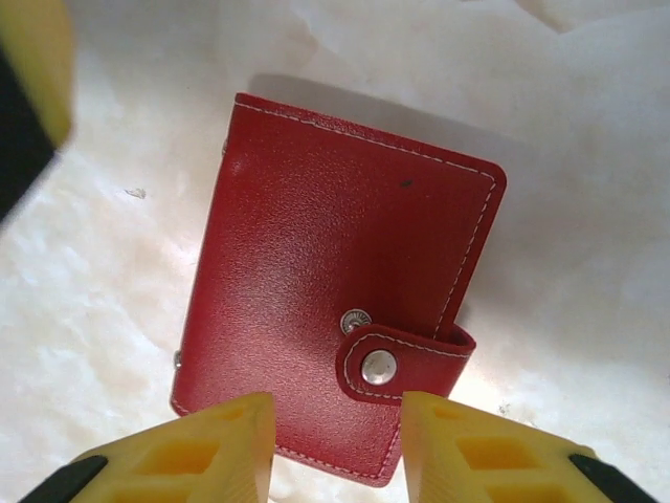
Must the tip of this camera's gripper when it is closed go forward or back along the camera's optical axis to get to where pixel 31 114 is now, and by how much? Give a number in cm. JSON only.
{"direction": "back", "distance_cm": 3.2}

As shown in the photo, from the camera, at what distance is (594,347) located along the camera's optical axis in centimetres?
12.2

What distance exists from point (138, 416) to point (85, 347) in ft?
0.114

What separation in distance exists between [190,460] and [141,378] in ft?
0.328

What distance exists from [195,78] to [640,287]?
0.144 metres

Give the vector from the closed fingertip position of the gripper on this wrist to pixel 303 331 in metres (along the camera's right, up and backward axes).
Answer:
(-0.010, 0.014, -0.025)

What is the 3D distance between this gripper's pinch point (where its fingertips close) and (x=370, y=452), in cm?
4.2

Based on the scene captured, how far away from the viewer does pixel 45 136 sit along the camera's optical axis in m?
0.064

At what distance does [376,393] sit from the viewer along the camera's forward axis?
0.113 m

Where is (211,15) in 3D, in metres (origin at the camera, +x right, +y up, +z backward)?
(-0.036, 0.071, -0.120)

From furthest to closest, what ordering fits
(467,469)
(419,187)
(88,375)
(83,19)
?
(88,375) → (83,19) → (419,187) → (467,469)

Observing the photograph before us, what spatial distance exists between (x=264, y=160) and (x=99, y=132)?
0.068 meters

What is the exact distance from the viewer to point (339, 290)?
11.3cm

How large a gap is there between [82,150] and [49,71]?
3.46 inches

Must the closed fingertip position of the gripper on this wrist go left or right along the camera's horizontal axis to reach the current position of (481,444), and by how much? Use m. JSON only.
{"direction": "right", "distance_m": 0.025}

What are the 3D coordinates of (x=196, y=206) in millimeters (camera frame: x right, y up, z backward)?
(-46, 16, -136)

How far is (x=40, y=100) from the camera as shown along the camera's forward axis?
62mm

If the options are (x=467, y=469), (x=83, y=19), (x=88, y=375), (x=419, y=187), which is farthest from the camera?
(x=88, y=375)

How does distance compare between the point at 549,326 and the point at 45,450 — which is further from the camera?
the point at 45,450

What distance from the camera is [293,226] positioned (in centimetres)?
11.2

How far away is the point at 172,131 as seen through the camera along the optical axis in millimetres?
131

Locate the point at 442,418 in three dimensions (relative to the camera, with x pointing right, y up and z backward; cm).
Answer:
(2.0, -3.0, -7.6)

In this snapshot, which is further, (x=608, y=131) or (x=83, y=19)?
(x=83, y=19)

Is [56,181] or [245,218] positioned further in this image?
[56,181]

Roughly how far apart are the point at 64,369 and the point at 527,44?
198 mm

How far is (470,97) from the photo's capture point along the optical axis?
11.2 cm

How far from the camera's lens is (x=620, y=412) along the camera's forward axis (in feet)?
0.409
